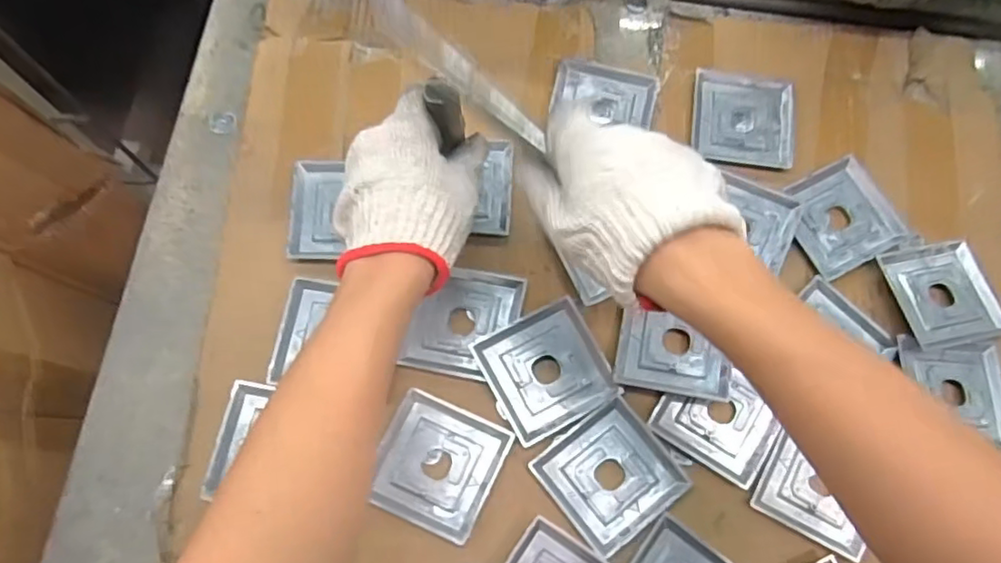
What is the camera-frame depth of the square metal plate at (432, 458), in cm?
46.3
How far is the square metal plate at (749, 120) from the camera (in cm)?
55.0
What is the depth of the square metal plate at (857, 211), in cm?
52.8
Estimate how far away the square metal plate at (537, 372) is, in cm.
47.7
